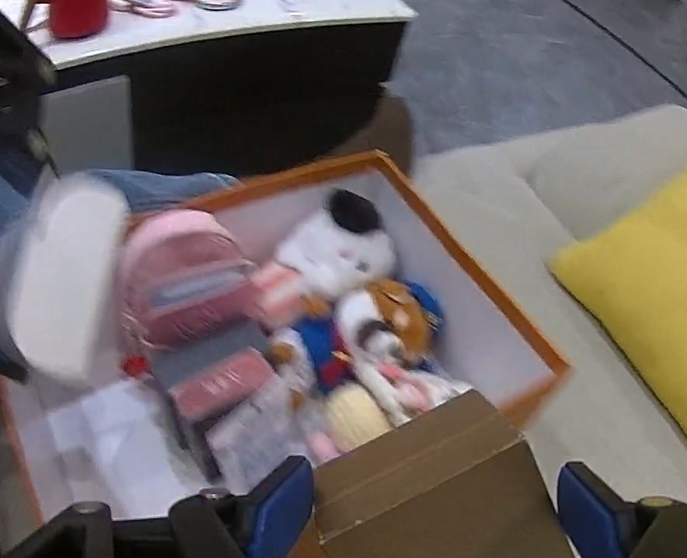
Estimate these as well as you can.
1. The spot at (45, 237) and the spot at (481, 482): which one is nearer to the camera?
spot at (481, 482)
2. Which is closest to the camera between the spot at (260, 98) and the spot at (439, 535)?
spot at (439, 535)
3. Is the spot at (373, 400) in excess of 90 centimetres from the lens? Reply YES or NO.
NO.
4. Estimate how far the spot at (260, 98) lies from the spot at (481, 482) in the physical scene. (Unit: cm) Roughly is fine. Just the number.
89
